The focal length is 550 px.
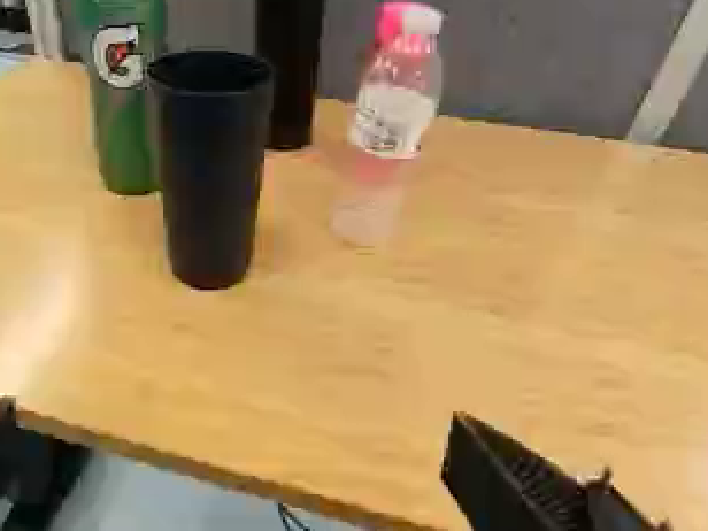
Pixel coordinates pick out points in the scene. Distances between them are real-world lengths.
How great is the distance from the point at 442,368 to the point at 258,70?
0.829ft

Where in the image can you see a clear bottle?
[396, 95]

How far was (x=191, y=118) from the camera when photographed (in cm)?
34.1

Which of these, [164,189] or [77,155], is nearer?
[164,189]

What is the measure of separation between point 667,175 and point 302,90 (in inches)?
17.15

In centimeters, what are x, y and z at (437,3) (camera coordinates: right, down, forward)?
(9.9, -33.2, 75.2)

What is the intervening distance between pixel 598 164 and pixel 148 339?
583 millimetres

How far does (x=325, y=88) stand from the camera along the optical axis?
2.692ft

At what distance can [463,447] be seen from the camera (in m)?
0.180

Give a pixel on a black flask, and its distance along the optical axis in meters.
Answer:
(295, 21), 0.575 meters

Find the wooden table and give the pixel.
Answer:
(578, 299)

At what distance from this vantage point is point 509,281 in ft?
1.690

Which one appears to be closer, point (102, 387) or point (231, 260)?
point (102, 387)

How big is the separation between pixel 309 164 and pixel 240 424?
37.1cm

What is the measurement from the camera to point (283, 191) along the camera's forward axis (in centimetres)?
58.4

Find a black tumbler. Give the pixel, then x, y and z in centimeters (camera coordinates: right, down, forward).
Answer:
[212, 191], at (-10.0, -5.3, 37.8)

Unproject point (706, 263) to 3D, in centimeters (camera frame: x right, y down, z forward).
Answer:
(31.7, 0.0, 58.6)

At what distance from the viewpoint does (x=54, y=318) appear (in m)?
0.381

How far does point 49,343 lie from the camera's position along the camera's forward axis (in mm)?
362

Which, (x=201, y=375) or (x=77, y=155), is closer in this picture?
(x=201, y=375)

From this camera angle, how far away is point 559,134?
798mm
